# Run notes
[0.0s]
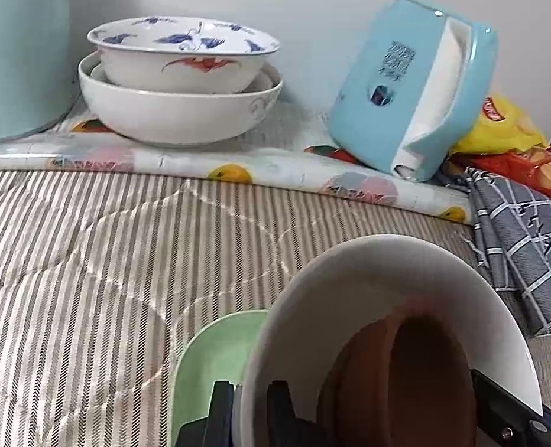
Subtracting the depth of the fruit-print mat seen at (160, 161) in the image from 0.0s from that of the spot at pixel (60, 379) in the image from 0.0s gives -124 millimetres.
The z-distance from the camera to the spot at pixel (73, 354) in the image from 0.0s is 186 millimetres.
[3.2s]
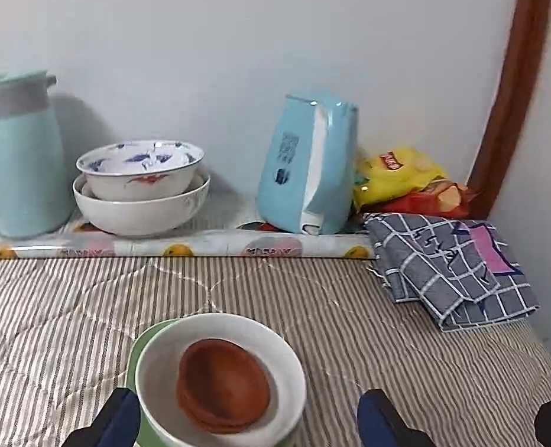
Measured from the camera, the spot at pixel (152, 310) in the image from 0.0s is 223 millimetres away.
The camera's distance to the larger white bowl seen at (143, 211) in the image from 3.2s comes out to 422 millimetres.
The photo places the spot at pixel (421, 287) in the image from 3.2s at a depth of 427 millimetres.
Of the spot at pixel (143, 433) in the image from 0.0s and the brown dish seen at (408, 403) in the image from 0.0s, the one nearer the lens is the brown dish seen at (408, 403) in the image from 0.0s.
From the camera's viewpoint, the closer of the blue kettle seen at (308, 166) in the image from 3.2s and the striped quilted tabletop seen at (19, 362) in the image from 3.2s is the striped quilted tabletop.
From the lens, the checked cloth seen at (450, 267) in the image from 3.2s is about 490 millimetres away.
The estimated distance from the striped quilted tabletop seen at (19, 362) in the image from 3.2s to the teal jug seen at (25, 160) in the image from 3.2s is 273 millimetres.
